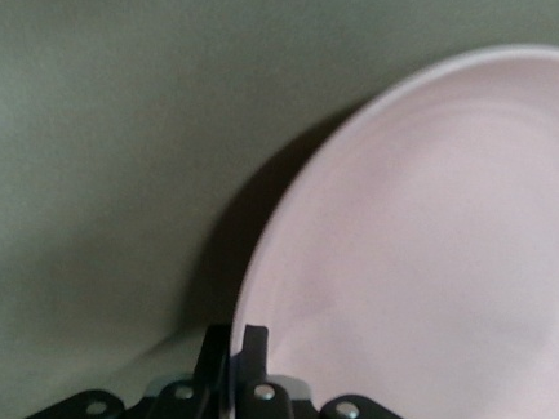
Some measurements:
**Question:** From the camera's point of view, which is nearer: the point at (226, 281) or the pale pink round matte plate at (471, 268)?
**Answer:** point at (226, 281)

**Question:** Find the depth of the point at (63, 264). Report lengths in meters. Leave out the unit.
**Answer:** 0.144

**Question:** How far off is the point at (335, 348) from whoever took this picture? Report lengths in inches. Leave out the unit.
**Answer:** 7.2

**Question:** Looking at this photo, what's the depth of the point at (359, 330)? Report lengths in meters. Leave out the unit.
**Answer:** 0.184

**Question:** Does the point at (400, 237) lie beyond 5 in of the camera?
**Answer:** Yes.

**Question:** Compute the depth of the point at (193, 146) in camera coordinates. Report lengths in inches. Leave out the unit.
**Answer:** 5.8

